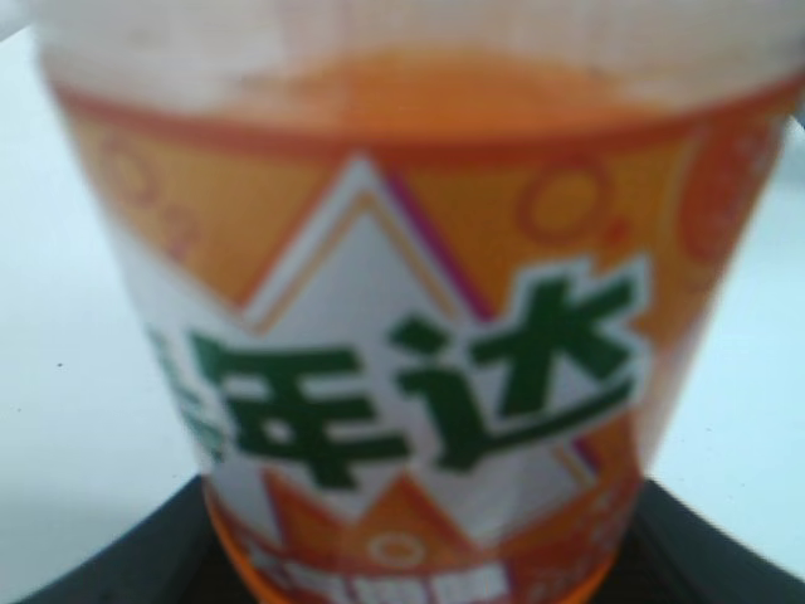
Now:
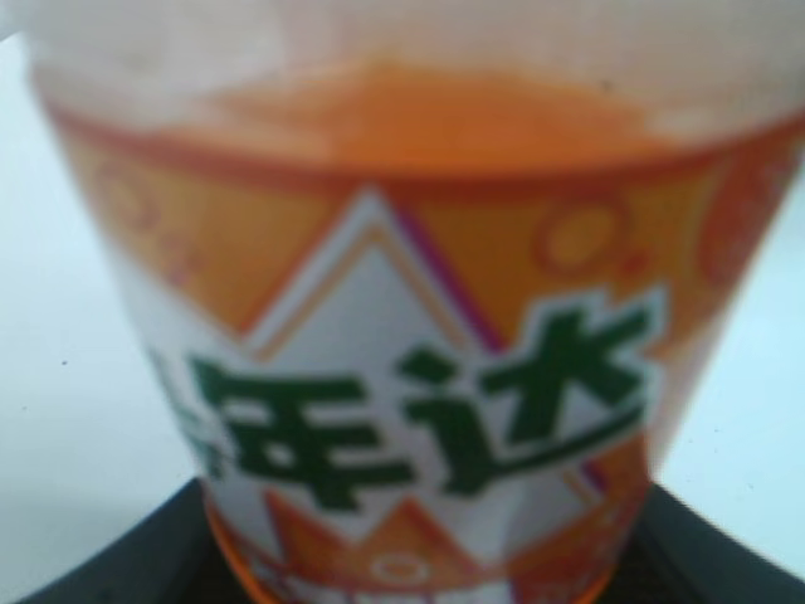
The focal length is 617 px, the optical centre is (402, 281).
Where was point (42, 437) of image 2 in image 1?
[39, 438]
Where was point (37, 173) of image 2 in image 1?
[32, 174]
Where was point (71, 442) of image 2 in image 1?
[69, 443]
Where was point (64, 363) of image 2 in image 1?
[61, 364]
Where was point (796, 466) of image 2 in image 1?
[789, 464]
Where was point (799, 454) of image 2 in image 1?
[791, 453]
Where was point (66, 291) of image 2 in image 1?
[62, 292]
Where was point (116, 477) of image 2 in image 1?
[114, 478]
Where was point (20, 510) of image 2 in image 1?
[19, 511]
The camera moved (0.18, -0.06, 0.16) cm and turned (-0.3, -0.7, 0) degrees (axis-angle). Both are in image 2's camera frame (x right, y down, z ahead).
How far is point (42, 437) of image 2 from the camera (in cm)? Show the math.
Same point in image 1: (39, 438)
Lens distortion: small
With the camera's turn undone = (39, 438) rotated by (0.3, 0.7, 0) degrees = (50, 433)
Parallax in x = 50 − 42 = 8 px, too small to triangulate
Depth by eye ≈ 19.7 cm
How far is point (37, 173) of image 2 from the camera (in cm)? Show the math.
Same point in image 1: (32, 174)
Lens distortion: small
With the camera's turn undone = (32, 174) rotated by (0.3, 0.7, 0) degrees = (42, 171)
Parallax in x = 42 − 37 = 5 px, too small to triangulate
Depth by eye ≈ 30.5 cm
